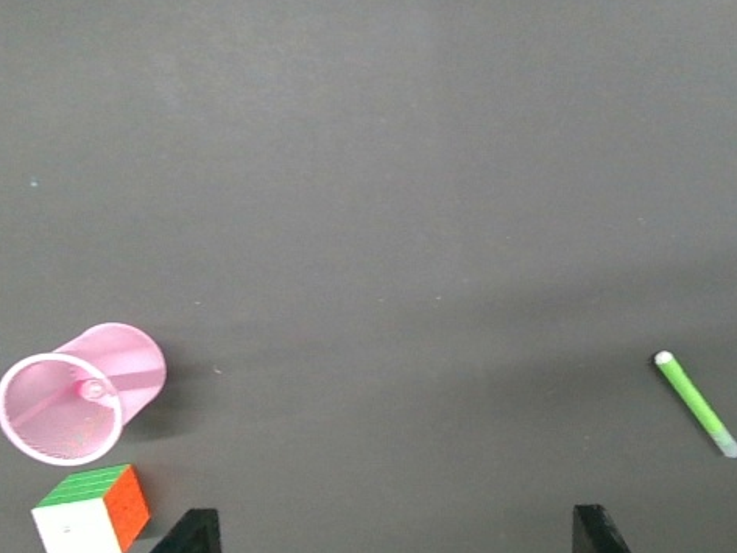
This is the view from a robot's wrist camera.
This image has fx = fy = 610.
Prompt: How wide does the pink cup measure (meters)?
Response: About 0.08 m

